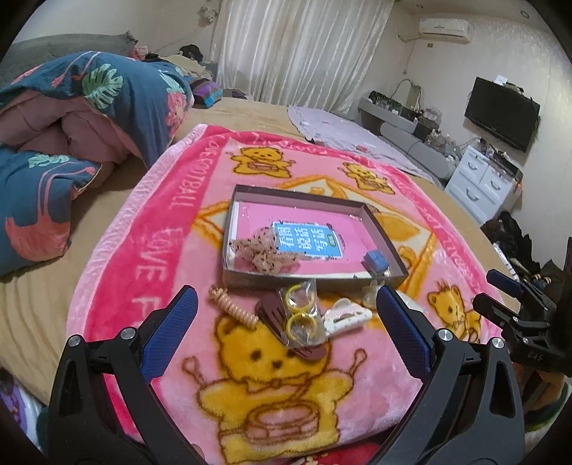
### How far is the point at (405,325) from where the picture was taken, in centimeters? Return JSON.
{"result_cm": 7.8}

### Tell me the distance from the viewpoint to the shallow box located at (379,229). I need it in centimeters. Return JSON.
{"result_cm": 43.3}

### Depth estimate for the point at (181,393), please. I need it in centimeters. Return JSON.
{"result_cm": 16.4}

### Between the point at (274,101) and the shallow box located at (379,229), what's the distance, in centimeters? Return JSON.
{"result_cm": 258.7}

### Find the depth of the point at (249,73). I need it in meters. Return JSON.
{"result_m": 2.161}

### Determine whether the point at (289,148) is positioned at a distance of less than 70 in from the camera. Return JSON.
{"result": true}

